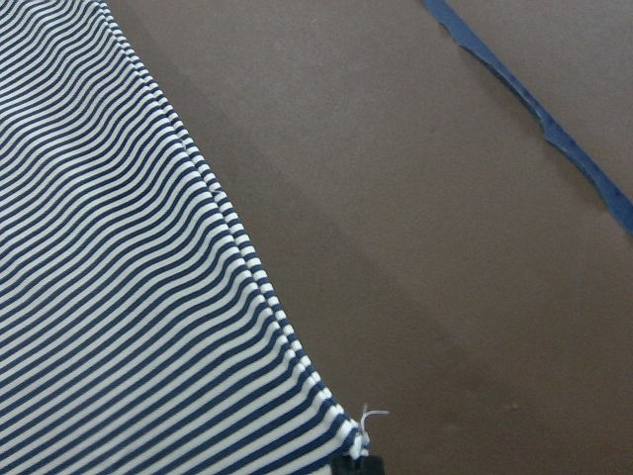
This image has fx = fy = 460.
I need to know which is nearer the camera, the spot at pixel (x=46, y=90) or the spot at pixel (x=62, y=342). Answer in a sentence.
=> Of the spot at pixel (x=62, y=342) and the spot at pixel (x=46, y=90), the one nearer the lens is the spot at pixel (x=62, y=342).
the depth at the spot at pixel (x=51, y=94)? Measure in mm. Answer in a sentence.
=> Judging by eye, the spot at pixel (x=51, y=94) is 260 millimetres from the camera.
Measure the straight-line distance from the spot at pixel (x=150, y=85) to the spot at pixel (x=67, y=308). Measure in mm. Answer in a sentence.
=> The segment joining the spot at pixel (x=150, y=85) and the spot at pixel (x=67, y=308) has a length of 120 millimetres.
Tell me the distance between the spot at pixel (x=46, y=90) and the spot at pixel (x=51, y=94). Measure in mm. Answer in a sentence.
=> The 3D distance between the spot at pixel (x=46, y=90) and the spot at pixel (x=51, y=94) comes to 5 millimetres.
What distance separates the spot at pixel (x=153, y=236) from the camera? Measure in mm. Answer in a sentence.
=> The picture puts the spot at pixel (x=153, y=236) at a depth of 213 millimetres.
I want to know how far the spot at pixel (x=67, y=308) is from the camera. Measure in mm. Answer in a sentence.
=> Seen from the camera, the spot at pixel (x=67, y=308) lies at a depth of 211 millimetres.
